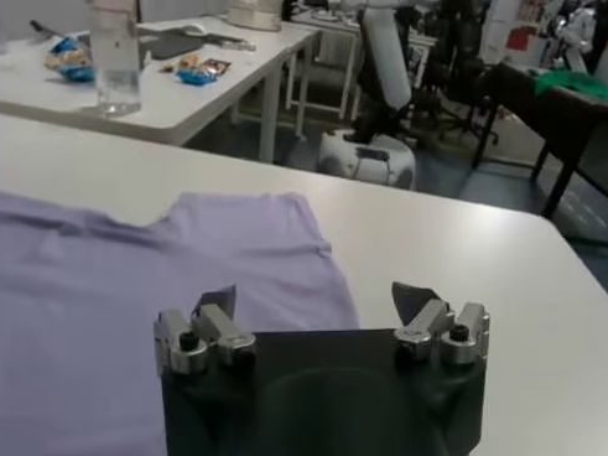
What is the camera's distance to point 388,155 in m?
2.30

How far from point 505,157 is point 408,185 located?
1481 millimetres

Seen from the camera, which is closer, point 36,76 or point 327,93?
point 36,76

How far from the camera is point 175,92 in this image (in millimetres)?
888

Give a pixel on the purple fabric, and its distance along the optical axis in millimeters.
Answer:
(73, 285), 352 millimeters

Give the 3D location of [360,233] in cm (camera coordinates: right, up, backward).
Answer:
(6.8, -0.7, -48.9)

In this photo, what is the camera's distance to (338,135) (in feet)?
8.17

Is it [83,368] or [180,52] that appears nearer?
[83,368]

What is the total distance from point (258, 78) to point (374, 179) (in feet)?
3.59

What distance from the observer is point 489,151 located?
3.43 metres

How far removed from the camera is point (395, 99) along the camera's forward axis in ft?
7.18

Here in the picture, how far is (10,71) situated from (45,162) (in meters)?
0.50

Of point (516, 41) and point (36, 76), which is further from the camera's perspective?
point (516, 41)

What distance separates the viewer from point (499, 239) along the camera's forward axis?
52.1 cm

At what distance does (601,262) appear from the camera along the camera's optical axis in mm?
2111

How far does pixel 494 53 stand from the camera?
471.8cm

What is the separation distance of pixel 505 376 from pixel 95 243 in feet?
1.27

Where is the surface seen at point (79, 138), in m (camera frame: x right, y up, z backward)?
(-0.326, 0.131, -0.614)
